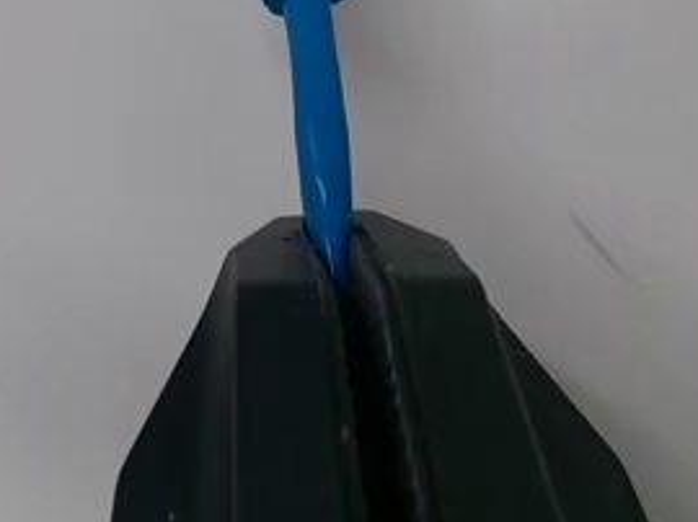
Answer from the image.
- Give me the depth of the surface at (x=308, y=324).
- About 7.3 cm.
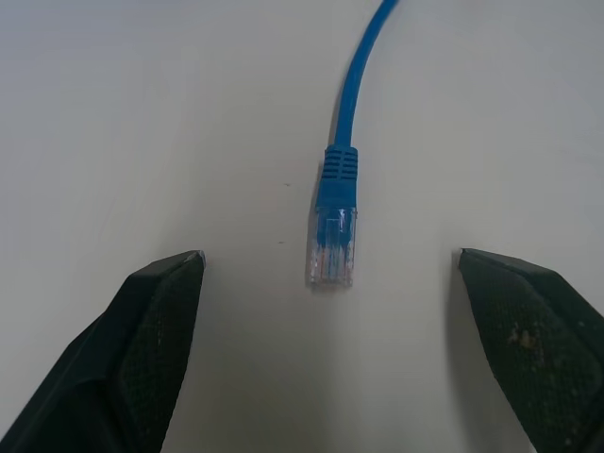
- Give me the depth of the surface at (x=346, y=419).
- About 8.9 cm.
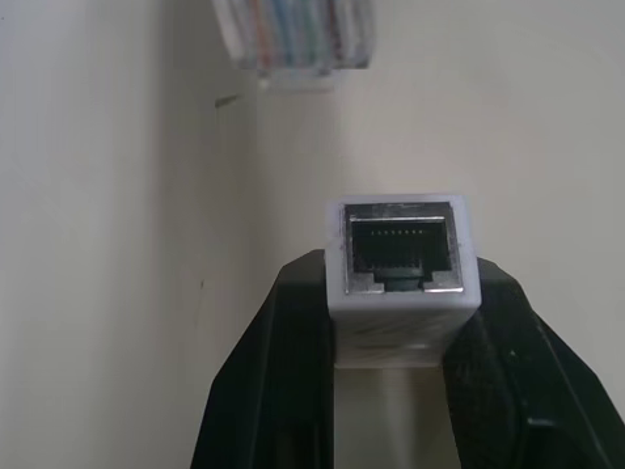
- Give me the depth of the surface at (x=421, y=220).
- About 7.5 cm.
